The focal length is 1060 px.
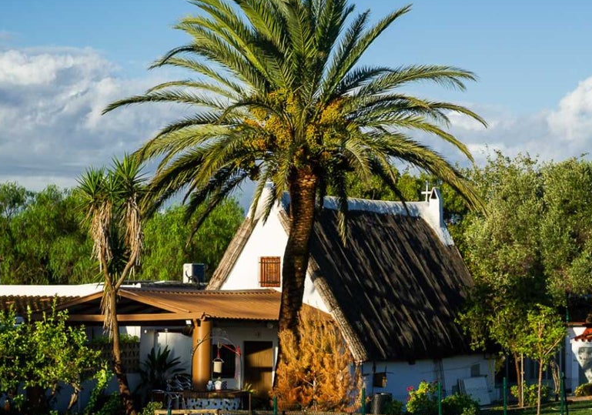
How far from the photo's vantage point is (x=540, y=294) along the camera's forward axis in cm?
3034

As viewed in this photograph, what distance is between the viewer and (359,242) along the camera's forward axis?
1349 inches

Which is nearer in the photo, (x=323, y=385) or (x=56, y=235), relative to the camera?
(x=323, y=385)

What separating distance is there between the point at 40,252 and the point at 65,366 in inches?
1811

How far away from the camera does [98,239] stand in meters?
22.4

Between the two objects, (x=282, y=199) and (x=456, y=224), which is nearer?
(x=282, y=199)

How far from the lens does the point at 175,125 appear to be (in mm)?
24770

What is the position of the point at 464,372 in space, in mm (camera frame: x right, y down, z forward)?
(5536, 5412, 34693)

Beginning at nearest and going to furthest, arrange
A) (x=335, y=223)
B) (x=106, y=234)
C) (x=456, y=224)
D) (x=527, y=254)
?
(x=106, y=234), (x=335, y=223), (x=527, y=254), (x=456, y=224)

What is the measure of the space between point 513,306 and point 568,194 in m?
20.2

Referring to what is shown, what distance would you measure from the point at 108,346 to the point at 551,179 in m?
26.7

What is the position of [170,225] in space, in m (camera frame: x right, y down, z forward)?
(-7.14, 1.01, 61.01)

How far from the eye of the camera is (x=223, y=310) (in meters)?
27.3

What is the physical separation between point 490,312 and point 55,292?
14.5m

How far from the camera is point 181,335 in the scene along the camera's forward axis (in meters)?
33.5

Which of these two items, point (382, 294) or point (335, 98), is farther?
point (382, 294)

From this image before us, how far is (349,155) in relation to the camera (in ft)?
79.3

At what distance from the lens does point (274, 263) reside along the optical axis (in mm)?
32923

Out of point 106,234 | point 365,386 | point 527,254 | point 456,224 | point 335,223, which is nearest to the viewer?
point 106,234

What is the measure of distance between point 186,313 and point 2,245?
3951 cm

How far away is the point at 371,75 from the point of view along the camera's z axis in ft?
81.0

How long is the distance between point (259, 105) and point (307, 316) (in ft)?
26.1

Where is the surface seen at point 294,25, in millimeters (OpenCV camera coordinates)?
(-32, -4131, 24169)
